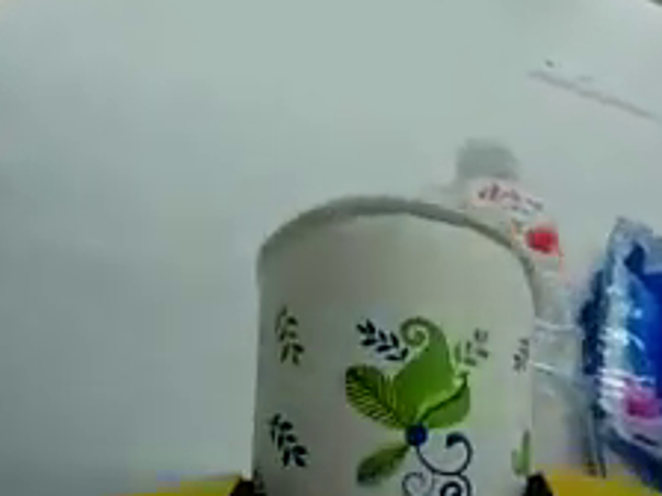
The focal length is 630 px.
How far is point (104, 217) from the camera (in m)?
0.263
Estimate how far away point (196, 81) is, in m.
0.367
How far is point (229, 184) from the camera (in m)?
0.308
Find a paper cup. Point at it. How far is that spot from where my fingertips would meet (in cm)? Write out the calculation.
Where the fingertips would meet: pixel (377, 446), depth ~ 12.4 cm
Paper cup: pixel (391, 299), depth ~ 11.3 cm
Ahead = object depth - fingertip depth = 11.3 - 12.4 = -1.1 cm
Right of the fingertips ~ 0.3 cm
Down from the fingertips ~ -3.3 cm
Distance = sqrt(ahead**2 + right**2 + down**2) = sqrt((-1.1)**2 + 0.3**2 + (-3.3)**2) = 3.5 cm
